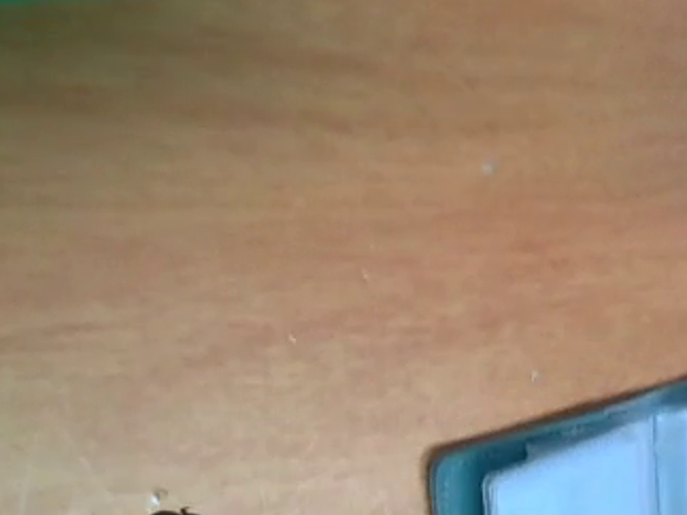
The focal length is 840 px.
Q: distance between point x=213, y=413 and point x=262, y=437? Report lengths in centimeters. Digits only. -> 1.4
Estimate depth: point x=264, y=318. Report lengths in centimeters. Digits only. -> 20.0
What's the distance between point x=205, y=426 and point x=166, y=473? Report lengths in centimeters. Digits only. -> 1.3
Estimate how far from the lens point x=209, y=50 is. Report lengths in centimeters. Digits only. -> 18.9
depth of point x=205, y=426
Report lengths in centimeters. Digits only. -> 19.8
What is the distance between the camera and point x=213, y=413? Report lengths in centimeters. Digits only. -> 19.8
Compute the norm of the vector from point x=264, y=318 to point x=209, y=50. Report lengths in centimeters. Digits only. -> 6.2
